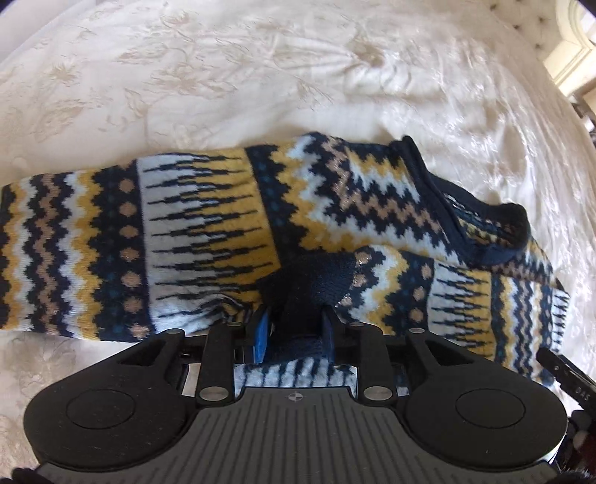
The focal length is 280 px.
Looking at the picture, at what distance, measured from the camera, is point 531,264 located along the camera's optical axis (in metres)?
0.247

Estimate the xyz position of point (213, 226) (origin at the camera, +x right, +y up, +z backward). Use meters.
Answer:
(-0.055, 0.015, -0.179)

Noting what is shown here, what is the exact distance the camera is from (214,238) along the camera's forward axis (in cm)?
17.8

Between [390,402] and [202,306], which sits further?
[202,306]

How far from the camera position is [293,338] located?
0.443 feet

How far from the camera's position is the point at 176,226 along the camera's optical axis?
17.4 cm

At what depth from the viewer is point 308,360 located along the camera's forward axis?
16.8cm

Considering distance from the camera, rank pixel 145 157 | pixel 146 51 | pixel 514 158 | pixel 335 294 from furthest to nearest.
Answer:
pixel 514 158, pixel 146 51, pixel 145 157, pixel 335 294

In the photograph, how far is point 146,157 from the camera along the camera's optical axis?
0.580 ft

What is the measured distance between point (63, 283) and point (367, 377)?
19.1cm

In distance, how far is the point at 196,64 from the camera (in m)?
0.228

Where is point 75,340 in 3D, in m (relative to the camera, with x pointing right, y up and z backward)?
(-0.150, -0.061, -0.136)

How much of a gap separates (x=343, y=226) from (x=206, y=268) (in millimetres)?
100

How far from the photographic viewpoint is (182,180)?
179mm

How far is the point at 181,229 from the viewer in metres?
0.174

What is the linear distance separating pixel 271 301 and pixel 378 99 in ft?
0.815

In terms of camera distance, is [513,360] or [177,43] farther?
[177,43]

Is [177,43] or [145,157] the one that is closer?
[145,157]

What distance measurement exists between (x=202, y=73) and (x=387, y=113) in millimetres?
196

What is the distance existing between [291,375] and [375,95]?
0.938ft

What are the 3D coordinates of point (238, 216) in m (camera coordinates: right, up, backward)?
(-0.039, 0.023, -0.185)

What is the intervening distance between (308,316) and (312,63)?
27.4 centimetres

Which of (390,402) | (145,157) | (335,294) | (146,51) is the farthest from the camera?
(146,51)
